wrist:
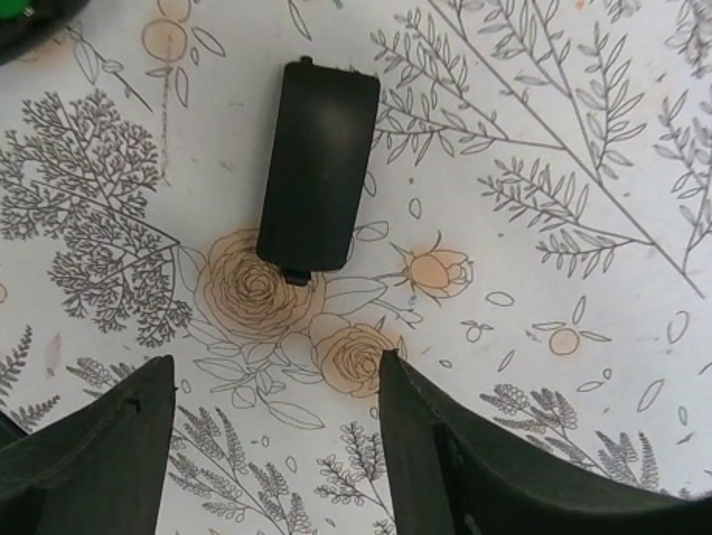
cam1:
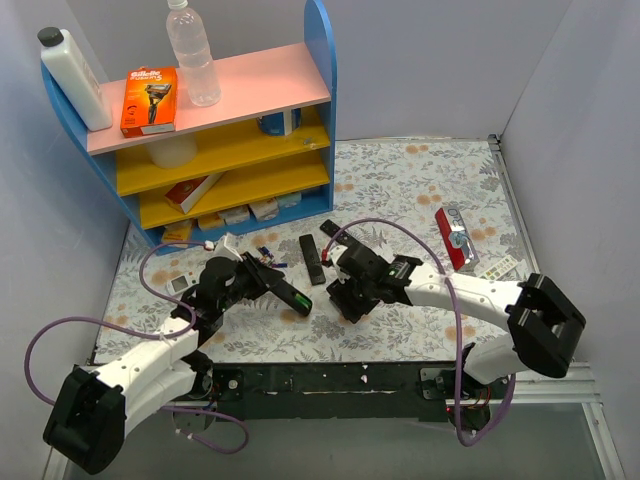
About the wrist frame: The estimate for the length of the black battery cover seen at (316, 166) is 0.06 m.
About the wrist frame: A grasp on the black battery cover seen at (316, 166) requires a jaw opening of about 0.03 m.
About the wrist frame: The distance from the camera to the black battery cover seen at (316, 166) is 0.17 m.
